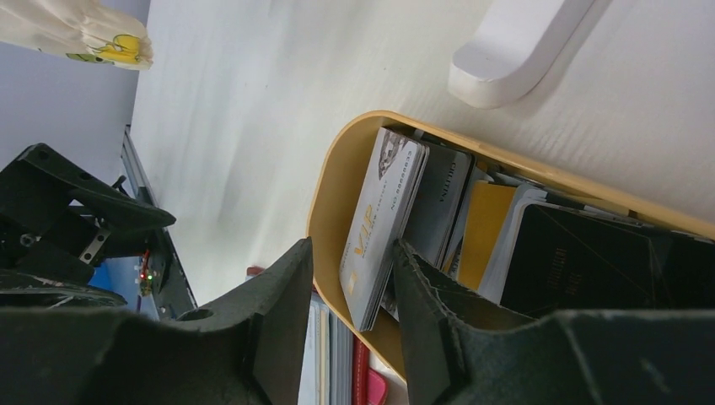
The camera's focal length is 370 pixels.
Does aligning the hand with the single oval wooden tray at x=325, y=198 involve moving right?
1: No
2: Yes
1
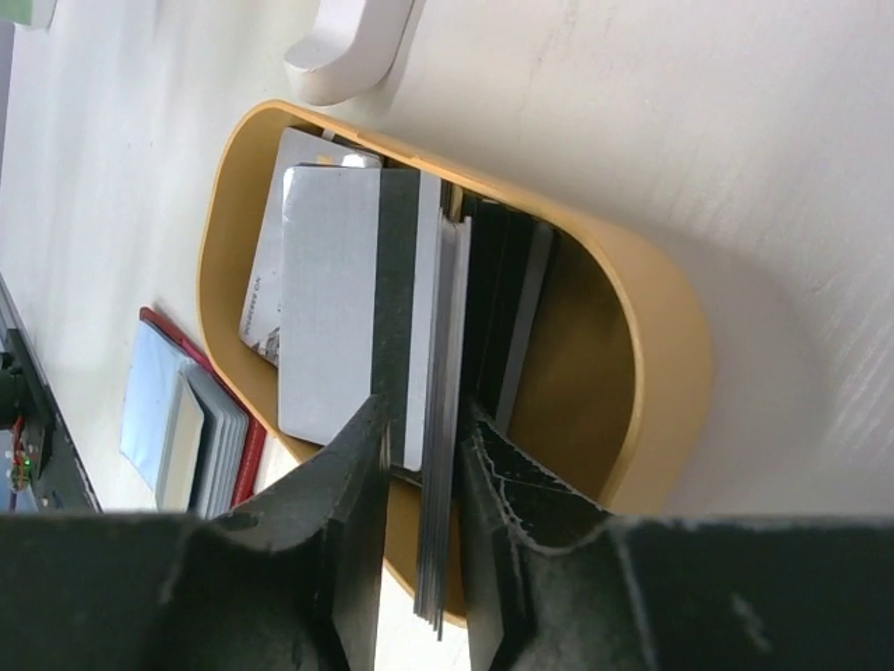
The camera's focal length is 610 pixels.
Does aligning the hand with the tray at x=664, y=351 involve moving right?
1: No
2: Yes
2
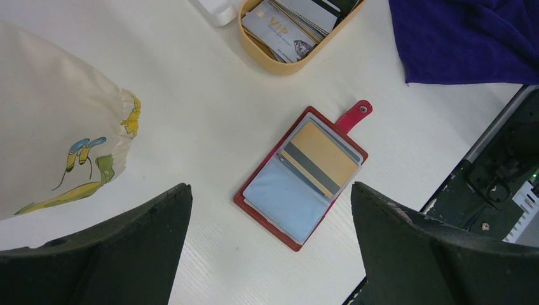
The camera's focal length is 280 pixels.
Does aligning the hand with the cream printed bag at x=58, y=127 involve moving right?
1: Yes
2: No
2
